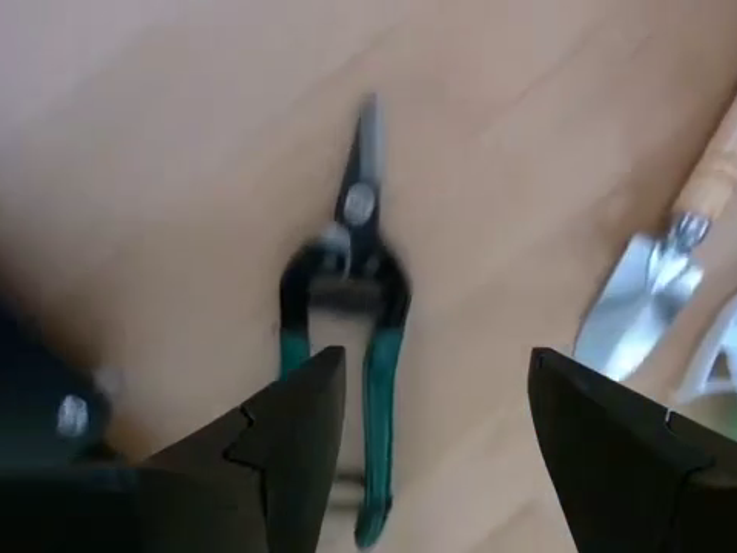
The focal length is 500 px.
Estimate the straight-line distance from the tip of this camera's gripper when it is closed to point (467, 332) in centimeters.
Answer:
9.1

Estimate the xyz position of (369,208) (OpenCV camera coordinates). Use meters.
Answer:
(0.000, -0.025, 0.180)

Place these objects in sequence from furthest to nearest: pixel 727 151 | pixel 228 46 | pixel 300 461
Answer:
pixel 727 151, pixel 228 46, pixel 300 461

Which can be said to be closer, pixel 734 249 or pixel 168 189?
pixel 168 189

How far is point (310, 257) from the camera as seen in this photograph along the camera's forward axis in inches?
7.17

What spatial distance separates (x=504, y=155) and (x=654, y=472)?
14.2 cm

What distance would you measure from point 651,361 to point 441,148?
131 mm

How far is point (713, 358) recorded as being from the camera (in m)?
0.208

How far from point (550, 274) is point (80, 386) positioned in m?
0.174

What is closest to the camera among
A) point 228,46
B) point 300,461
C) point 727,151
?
point 300,461

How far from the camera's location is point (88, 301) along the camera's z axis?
0.579ft

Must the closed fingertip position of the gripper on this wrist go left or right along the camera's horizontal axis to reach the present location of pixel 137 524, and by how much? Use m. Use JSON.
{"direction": "left", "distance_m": 0.032}

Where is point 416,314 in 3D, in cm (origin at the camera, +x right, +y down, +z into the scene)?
(1.9, 1.5, 19.2)

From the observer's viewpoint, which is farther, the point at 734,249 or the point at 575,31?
the point at 734,249

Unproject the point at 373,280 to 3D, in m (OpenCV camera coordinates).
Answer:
(0.002, 0.001, 0.183)

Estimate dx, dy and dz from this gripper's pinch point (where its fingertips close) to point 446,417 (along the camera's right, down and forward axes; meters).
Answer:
(0.017, 0.038, 0.094)

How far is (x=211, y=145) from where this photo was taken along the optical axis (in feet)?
0.562

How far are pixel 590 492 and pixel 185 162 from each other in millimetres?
154

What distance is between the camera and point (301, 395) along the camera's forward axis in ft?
0.259

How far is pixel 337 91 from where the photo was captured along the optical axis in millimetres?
173

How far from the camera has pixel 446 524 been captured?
0.212 metres

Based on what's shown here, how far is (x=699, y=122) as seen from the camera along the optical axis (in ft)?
0.627

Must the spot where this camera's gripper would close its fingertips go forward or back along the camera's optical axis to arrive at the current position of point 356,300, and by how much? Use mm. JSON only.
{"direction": "forward", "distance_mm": 75}

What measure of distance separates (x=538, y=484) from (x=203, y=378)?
0.149 metres

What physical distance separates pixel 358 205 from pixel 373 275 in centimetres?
2.6

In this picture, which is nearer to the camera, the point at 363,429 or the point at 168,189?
the point at 168,189

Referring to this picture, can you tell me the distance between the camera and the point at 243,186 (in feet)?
0.575
